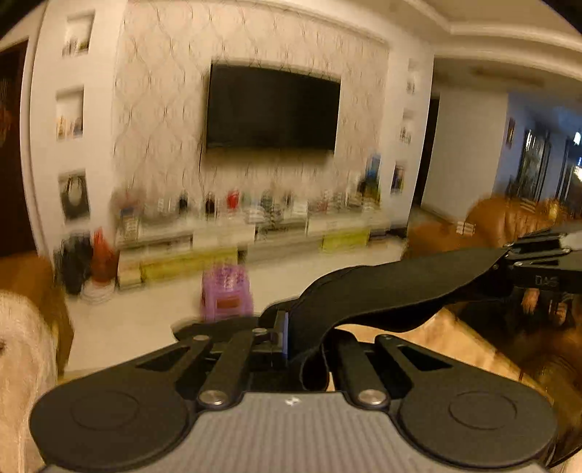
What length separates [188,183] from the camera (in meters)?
1.908

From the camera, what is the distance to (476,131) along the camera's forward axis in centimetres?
291.8

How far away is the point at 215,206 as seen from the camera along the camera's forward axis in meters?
1.979

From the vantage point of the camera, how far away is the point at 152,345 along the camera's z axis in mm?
1245

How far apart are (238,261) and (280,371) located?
200.4cm

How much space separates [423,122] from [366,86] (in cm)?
99.7

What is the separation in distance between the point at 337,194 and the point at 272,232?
80.2 cm

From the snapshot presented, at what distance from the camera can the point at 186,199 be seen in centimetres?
185.7

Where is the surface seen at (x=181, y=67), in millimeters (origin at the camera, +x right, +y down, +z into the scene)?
(-803, -1320, 1489)

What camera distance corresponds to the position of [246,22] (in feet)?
4.960

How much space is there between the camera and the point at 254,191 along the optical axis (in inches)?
86.92

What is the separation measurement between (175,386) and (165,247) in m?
1.890

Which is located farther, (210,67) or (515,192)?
(515,192)

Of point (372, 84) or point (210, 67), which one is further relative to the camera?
point (372, 84)

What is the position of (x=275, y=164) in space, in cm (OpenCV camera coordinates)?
(-14.5, -72.4, 219.3)

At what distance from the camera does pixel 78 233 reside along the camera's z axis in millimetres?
1526

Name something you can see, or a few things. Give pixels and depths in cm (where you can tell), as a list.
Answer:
- black garment (393,287)
- purple stool (227,291): 141.6 cm
- long low cabinet (226,240): 191.7 cm
- black TV (273,107): 184.4 cm

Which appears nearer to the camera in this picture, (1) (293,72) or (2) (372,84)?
(1) (293,72)
